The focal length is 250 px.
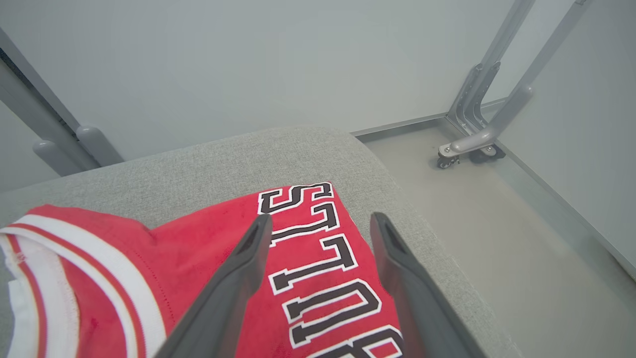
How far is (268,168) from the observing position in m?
0.240

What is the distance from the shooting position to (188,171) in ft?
0.766

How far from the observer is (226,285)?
71 mm

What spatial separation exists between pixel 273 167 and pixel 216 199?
0.061 metres

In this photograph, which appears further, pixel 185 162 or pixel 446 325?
pixel 185 162

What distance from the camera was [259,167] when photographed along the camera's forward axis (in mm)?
241

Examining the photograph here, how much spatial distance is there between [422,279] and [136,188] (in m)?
0.247

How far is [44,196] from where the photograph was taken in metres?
0.212

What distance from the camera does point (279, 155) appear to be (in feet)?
0.833

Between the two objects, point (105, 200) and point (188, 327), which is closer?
point (188, 327)

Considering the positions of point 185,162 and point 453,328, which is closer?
point 453,328

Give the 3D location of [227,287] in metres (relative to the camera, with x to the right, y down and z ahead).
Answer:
(-0.026, 0.025, 0.070)

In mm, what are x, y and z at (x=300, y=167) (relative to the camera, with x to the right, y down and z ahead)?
(-17, -32, 245)

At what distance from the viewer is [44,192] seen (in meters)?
0.216

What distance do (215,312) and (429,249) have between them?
17.9 cm

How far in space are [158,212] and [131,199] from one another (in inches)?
1.30

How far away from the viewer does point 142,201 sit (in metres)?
0.209
